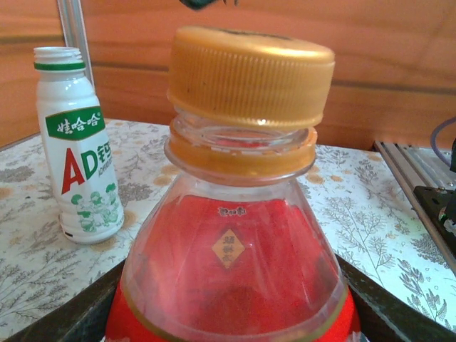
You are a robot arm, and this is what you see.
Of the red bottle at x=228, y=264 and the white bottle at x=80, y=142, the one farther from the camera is the white bottle.
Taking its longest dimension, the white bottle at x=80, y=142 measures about 19.7 centimeters.
